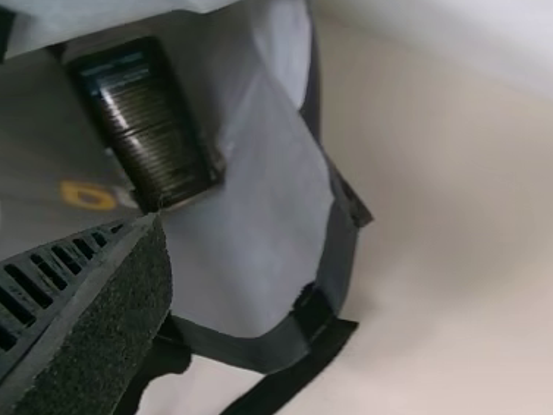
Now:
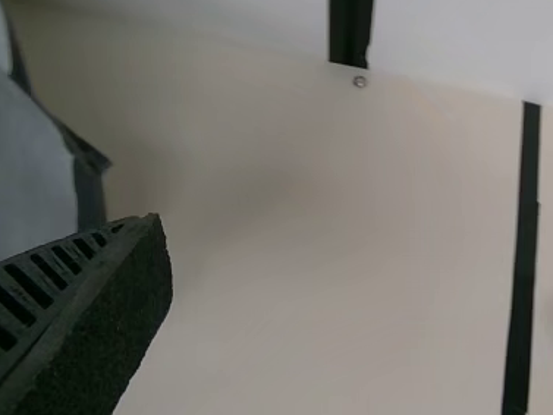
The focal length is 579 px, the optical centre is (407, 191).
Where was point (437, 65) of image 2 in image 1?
out of view
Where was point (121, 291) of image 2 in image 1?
on the gripper
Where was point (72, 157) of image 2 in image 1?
[333, 199]
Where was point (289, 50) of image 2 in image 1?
out of view
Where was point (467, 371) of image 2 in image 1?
out of view
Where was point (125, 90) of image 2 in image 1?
[380, 114]
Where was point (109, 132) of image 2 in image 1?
[358, 157]
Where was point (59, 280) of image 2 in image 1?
on the gripper
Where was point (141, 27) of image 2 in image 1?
[405, 50]
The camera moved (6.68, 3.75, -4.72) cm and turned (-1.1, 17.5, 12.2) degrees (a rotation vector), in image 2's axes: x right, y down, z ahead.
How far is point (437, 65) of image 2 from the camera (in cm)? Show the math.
In image 1: out of view, so can't triangulate
Estimated depth: about 54.7 cm
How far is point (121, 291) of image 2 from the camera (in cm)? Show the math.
In image 1: it moves with the camera, so can't triangulate
Estimated depth: about 9.4 cm
